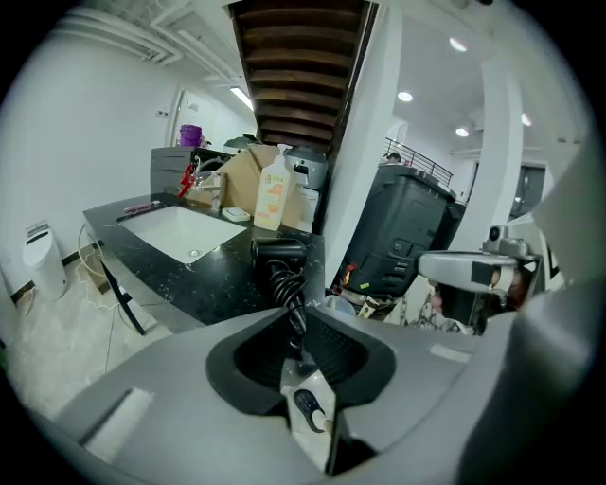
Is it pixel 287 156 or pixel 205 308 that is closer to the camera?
pixel 205 308

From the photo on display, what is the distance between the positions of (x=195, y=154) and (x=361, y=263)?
1326 mm

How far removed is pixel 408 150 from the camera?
3.81 meters

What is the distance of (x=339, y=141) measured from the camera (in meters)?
2.07

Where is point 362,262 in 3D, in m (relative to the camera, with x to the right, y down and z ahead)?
(0.430, 0.162, 0.938)

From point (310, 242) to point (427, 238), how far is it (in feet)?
2.93

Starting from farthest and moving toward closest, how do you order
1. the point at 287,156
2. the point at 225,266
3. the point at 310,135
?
the point at 310,135 > the point at 287,156 > the point at 225,266

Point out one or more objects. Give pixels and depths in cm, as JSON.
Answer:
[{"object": "white bottle", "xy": [271, 201], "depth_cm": 48.9}, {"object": "black hair dryer", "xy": [277, 251], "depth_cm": 28.6}, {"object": "dark sink counter", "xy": [204, 283], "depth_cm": 23.0}, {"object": "cardboard box", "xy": [243, 183], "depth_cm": 55.8}]

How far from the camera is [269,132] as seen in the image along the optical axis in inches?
86.31

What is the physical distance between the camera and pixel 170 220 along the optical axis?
0.42 meters

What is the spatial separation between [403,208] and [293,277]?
869 millimetres

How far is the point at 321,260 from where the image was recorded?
42.2 centimetres

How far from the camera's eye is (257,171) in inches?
20.20

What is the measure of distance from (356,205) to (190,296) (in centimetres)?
81.0

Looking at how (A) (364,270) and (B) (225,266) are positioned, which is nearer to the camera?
(B) (225,266)

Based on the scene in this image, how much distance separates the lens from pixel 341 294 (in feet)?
3.45

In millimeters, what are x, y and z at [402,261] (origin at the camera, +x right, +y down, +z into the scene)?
(717, 156, 866)

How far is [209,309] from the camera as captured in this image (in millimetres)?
188
